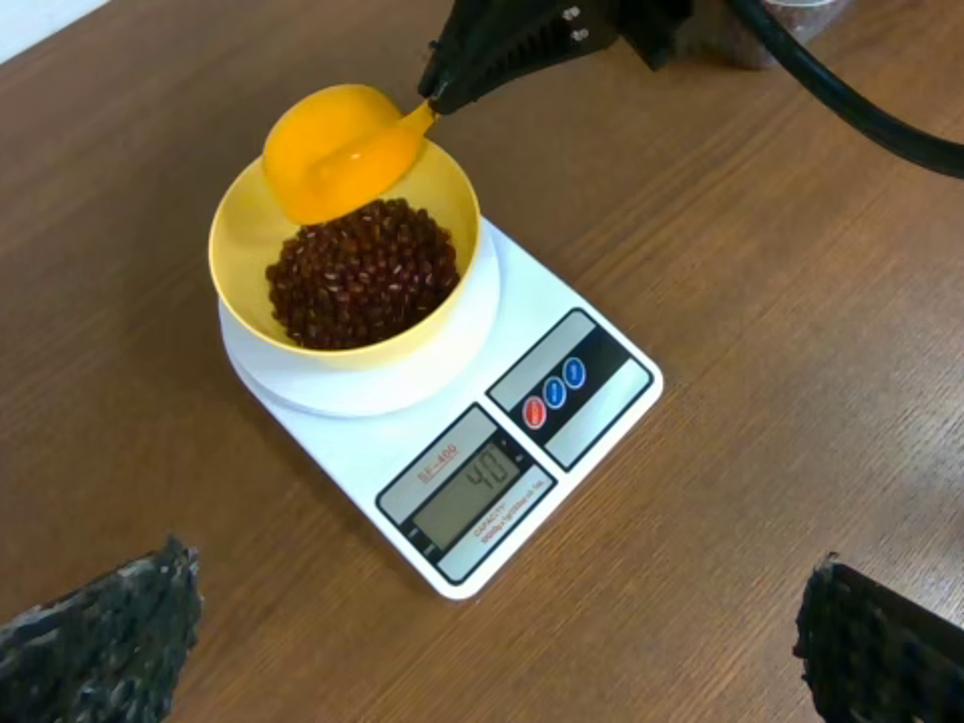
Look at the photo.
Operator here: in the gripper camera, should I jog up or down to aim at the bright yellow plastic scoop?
up

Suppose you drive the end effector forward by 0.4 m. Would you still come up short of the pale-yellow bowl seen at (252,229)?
nope

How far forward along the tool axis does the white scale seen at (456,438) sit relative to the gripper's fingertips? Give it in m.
0.194

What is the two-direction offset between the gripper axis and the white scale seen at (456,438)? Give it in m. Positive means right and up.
(-0.025, -0.098)

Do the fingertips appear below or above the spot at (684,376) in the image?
below

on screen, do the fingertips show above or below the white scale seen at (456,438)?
below

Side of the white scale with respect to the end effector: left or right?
left

